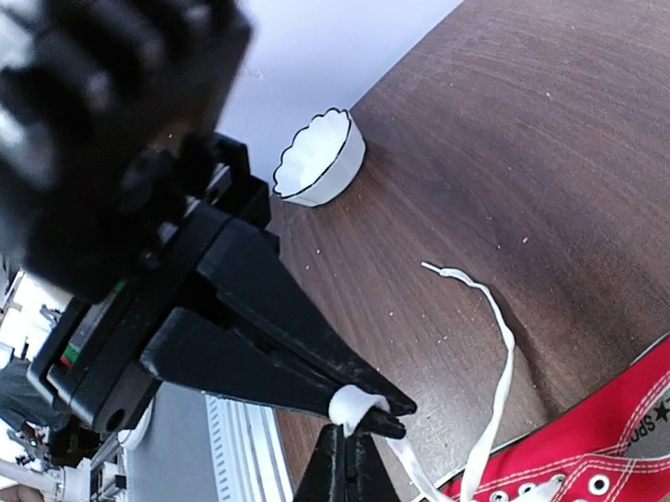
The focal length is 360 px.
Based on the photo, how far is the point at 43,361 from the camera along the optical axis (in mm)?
68

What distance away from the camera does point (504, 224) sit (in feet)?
0.844

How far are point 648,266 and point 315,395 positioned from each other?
8.48 inches

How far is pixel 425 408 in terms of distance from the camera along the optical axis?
0.235 meters

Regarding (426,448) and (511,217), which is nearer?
(426,448)

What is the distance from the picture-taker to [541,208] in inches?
9.36

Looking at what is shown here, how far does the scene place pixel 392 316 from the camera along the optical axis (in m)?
0.296

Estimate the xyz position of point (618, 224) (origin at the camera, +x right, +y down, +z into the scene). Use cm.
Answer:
(18.8, -1.7, 18.9)

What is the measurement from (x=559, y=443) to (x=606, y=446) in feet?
0.079

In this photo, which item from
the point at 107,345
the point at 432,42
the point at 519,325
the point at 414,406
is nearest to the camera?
the point at 107,345

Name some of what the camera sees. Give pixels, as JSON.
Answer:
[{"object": "white lace", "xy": [358, 402]}]

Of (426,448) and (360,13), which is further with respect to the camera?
(360,13)

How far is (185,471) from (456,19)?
0.758m

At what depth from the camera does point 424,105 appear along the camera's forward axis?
0.392m

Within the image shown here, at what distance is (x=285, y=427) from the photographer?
32.1 cm

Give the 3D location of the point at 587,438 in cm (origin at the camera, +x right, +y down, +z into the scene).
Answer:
(11.3, 8.7, 11.9)

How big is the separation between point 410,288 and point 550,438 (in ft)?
0.577

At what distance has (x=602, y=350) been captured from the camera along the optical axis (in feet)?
0.549
